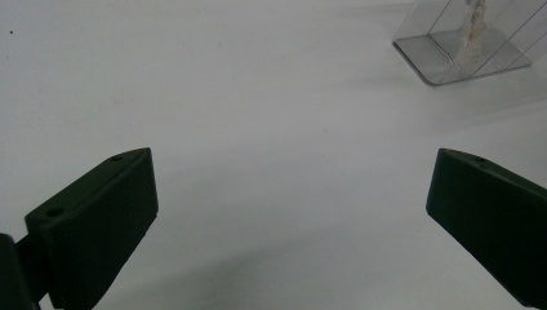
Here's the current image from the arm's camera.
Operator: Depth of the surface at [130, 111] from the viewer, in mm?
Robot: 173 mm
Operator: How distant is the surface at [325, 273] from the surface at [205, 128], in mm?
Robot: 107 mm
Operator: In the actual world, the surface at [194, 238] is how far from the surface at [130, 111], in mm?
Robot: 90 mm
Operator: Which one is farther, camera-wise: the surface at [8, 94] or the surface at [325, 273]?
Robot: the surface at [8, 94]
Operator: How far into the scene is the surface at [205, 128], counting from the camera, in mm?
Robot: 174 mm
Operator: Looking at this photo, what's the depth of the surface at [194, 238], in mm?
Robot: 139 mm
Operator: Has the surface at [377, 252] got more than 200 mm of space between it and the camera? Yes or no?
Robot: no
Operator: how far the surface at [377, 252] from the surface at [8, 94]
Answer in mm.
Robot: 231 mm
